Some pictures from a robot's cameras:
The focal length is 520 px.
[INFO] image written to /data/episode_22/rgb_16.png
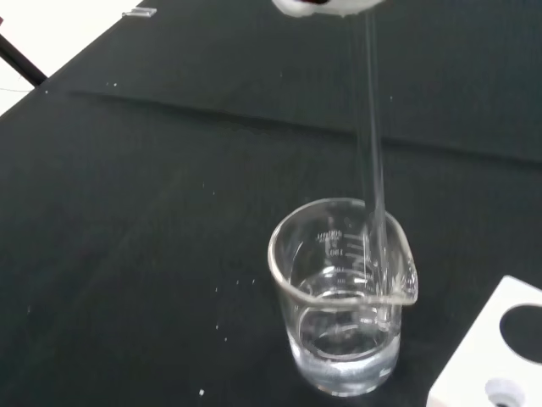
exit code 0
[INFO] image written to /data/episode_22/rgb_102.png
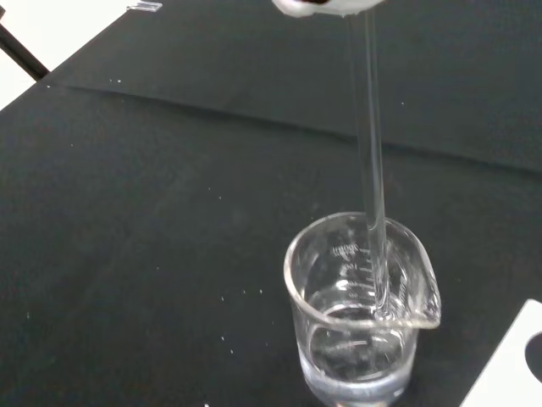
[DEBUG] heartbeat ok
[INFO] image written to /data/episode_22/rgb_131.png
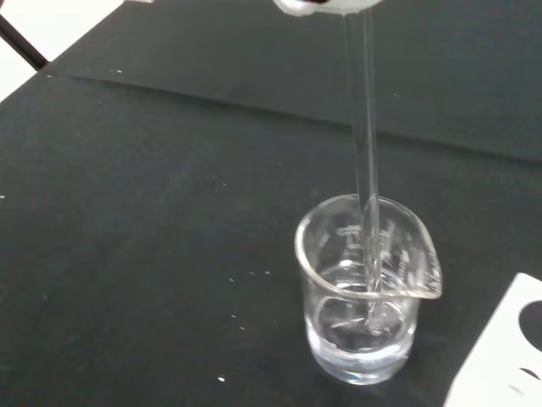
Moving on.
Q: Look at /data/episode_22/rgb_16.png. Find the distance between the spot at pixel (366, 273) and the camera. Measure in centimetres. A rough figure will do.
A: From where the picture was taken, the spot at pixel (366, 273) is about 29 cm away.
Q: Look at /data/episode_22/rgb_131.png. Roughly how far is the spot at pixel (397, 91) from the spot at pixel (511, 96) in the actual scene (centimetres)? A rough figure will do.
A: Between the spot at pixel (397, 91) and the spot at pixel (511, 96), the distance is 10 cm.
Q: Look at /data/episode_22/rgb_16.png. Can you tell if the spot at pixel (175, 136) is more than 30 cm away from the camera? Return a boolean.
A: True
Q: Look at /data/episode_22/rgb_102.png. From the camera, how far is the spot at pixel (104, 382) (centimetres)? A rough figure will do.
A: Seen from the camera, the spot at pixel (104, 382) lies at a depth of 32 cm.
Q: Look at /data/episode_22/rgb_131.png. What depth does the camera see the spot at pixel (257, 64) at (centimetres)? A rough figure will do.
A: The spot at pixel (257, 64) has a depth from the camera of 56 cm.
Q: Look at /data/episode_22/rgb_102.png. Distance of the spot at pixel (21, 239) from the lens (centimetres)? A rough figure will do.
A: From where the picture was taken, the spot at pixel (21, 239) is about 41 cm away.
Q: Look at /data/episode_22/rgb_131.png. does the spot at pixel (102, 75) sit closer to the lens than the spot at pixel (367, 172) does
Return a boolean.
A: False
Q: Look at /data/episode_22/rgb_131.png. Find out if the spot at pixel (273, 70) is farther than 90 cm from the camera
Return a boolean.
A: False
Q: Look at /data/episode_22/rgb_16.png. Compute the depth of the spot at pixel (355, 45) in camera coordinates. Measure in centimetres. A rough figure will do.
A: The camera depth at the spot at pixel (355, 45) is 55 cm.
